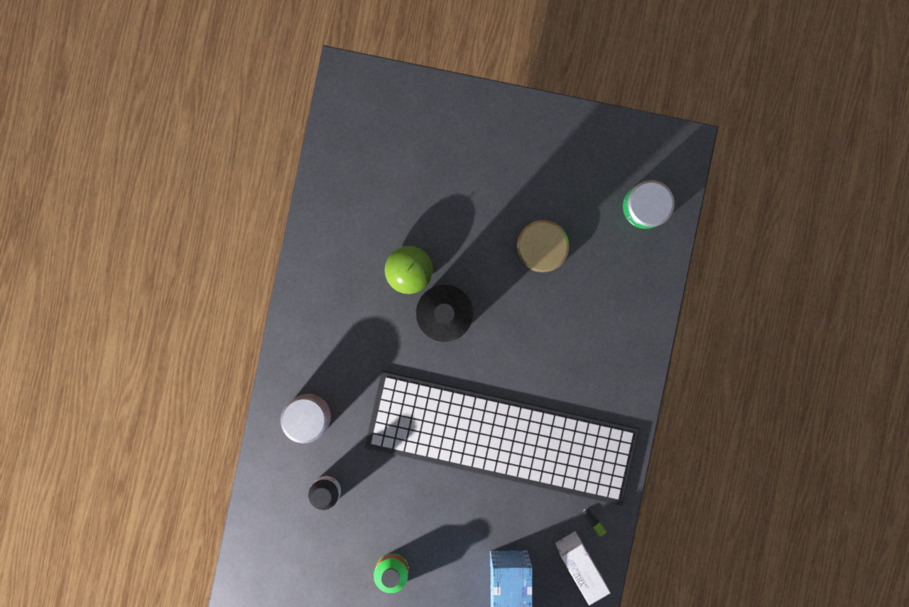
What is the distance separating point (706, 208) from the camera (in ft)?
13.98

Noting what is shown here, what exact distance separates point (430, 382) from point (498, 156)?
15.32 inches

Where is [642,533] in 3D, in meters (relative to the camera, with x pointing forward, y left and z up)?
(4.263, -0.386, -0.473)

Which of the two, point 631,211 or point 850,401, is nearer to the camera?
point 631,211

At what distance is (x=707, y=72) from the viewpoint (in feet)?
13.97

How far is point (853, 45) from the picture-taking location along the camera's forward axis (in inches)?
167.68

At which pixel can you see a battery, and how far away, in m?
(594, 522), 3.399 m

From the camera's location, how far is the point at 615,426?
3.40 meters

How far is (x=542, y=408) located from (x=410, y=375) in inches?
8.81

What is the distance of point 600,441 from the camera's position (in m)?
3.40

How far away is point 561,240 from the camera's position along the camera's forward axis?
3.38 meters

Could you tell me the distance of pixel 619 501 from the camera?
133.82 inches

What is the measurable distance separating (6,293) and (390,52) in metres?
0.93

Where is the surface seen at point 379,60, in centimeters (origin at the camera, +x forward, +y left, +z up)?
(341.0, 12.3, 39.9)

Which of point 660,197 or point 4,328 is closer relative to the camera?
point 660,197

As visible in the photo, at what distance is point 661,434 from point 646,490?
11.8 cm

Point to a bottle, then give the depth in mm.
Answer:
[444, 313], 3101 mm

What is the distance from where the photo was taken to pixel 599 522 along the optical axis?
3.40 meters
